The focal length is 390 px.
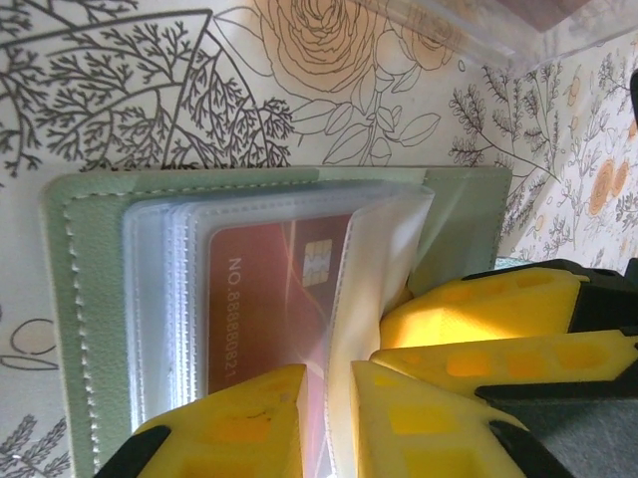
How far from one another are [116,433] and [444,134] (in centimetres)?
12.5

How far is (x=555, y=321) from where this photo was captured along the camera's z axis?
0.118 metres

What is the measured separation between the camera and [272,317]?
0.086 m

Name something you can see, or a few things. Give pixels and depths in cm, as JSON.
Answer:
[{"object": "red credit card", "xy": [259, 299], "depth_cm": 8.2}]

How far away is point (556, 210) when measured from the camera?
0.221 meters

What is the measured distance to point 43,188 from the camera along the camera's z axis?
2.52 inches

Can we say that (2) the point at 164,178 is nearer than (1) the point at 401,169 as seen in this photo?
Yes

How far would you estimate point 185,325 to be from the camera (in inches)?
2.94

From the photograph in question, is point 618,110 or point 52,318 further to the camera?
point 618,110

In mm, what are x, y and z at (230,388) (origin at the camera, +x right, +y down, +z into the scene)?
(-19, 30, 78)

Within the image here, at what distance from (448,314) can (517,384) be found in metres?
0.044

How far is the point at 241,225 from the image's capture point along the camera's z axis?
74 mm

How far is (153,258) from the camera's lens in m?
0.071

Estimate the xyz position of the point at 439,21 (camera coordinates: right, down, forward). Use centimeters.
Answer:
(3.4, -6.4, 11.2)

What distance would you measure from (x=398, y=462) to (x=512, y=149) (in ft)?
0.491

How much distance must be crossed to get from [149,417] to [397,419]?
52 mm

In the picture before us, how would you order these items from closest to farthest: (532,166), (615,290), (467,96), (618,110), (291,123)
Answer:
(291,123) → (615,290) → (467,96) → (532,166) → (618,110)

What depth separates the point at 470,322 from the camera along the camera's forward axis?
0.124m
